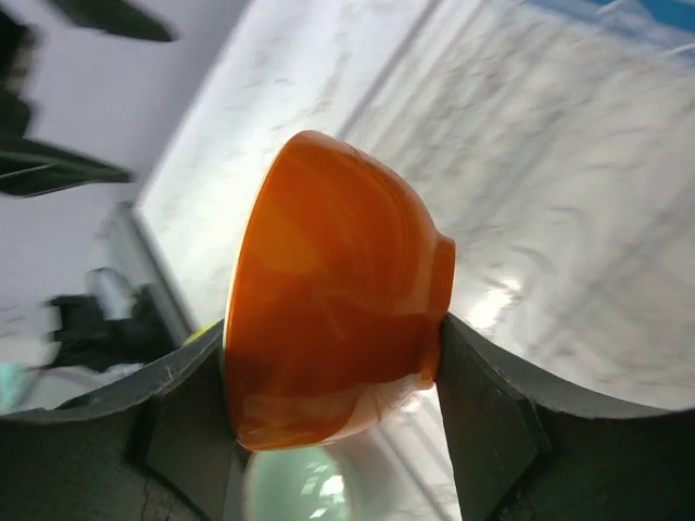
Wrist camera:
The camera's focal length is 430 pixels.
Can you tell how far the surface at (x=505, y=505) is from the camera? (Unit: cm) About 8.1 cm from the camera.
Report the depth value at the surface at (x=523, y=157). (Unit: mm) Close to 348 mm.
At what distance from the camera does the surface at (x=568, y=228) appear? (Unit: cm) About 31.9 cm.
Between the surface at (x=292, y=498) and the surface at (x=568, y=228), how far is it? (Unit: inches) 13.1 in
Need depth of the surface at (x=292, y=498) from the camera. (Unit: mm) I'd estimate 389 mm.
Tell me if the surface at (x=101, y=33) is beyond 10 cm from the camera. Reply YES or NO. YES
